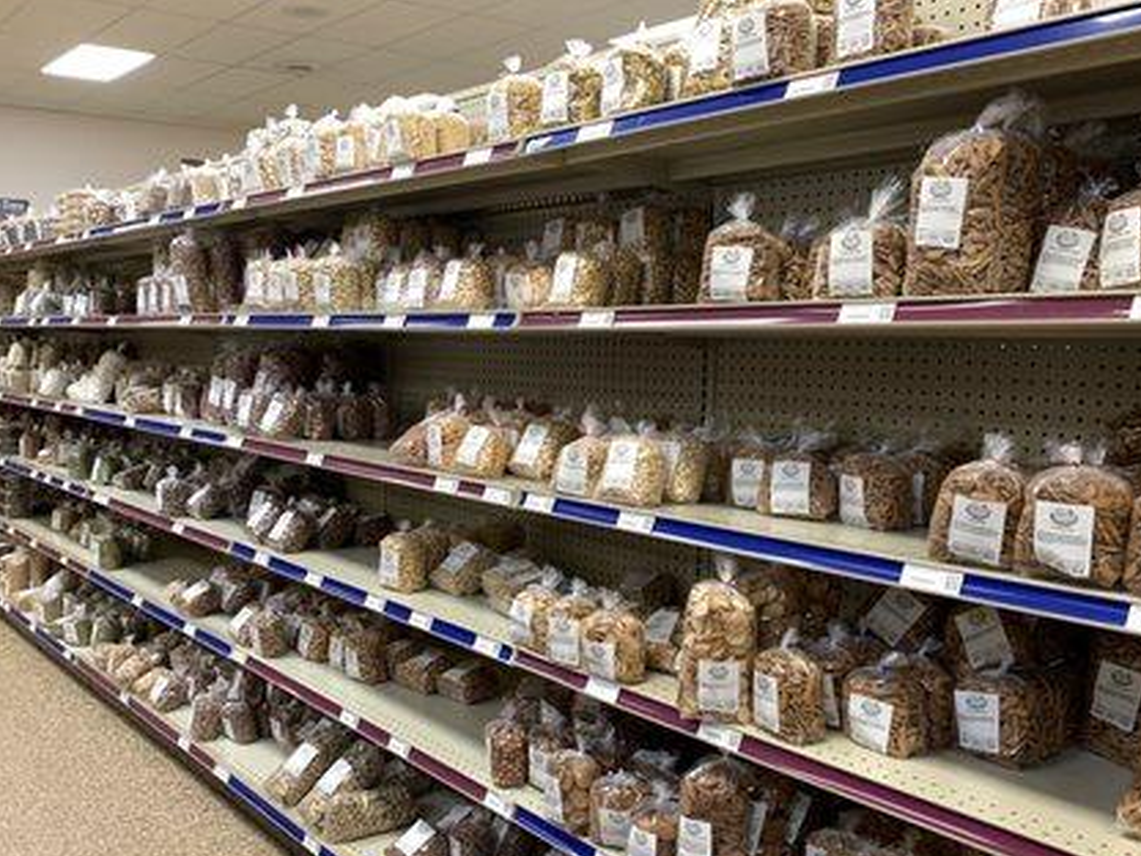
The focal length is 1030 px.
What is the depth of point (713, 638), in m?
1.903
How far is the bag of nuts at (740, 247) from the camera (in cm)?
189.3
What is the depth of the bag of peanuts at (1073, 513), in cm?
143.7
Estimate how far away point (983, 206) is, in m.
1.527
